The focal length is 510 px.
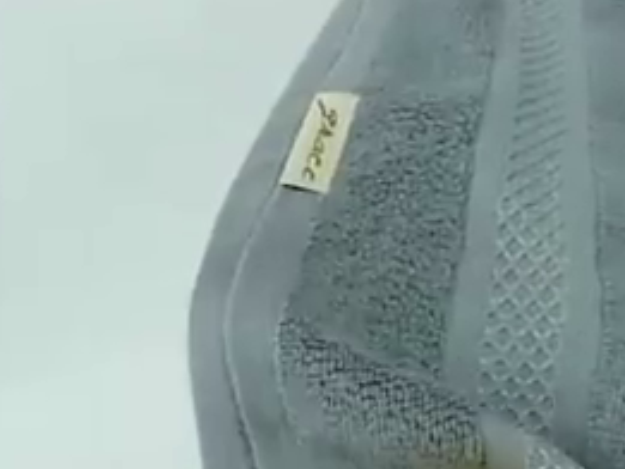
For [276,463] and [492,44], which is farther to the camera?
[492,44]

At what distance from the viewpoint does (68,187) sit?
8.12 inches

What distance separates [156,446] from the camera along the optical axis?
0.140 meters

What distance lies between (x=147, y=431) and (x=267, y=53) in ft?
0.522

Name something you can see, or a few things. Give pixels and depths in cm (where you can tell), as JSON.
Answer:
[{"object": "small cream label", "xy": [322, 142], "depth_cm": 16.8}, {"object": "round white table", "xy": [34, 230]}]

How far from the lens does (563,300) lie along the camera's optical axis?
117 mm

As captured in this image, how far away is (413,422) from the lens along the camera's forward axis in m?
0.107

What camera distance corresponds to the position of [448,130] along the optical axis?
15.3 cm

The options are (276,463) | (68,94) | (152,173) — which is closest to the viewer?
(276,463)

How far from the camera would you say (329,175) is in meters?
0.158

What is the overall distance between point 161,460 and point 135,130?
0.136 m

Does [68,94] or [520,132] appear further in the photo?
[68,94]

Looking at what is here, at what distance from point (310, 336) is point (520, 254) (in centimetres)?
6.0

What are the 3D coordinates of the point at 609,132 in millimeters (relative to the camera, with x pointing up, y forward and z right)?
(35, 141, 93)

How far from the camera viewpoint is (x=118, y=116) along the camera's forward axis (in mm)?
222

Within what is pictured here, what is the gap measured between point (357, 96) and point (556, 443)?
5.03 inches

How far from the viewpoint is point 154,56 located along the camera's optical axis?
0.788 feet

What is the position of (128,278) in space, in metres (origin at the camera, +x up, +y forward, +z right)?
(-0.014, 0.173, -0.067)
